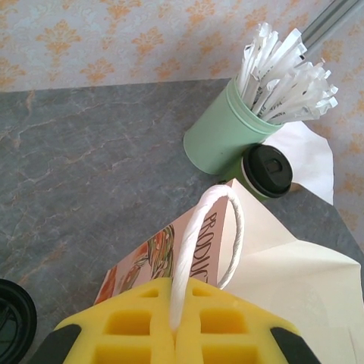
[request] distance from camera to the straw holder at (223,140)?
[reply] 48 cm.
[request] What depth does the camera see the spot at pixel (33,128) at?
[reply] 42 cm.
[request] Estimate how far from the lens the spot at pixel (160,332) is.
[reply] 6 cm.
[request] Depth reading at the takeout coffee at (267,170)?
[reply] 43 cm.
